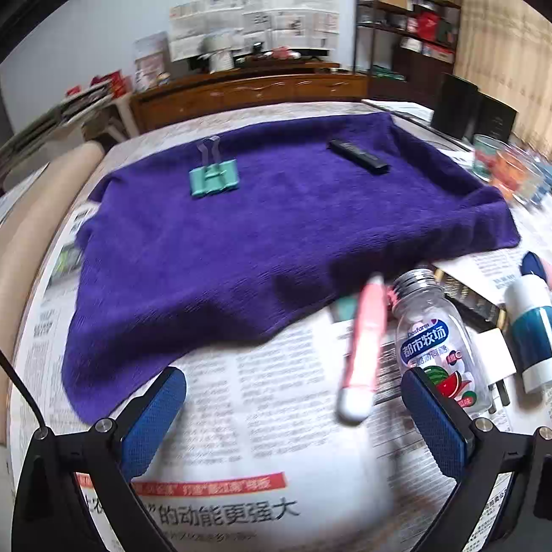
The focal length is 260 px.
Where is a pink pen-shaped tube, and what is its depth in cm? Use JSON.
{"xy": [356, 397], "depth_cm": 11.1}
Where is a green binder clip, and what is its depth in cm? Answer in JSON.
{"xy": [217, 177], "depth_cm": 21.0}
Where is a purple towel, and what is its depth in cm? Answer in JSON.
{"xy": [179, 273], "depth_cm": 16.3}
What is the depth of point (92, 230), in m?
0.148
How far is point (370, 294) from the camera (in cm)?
14.3
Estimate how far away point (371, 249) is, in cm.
13.2
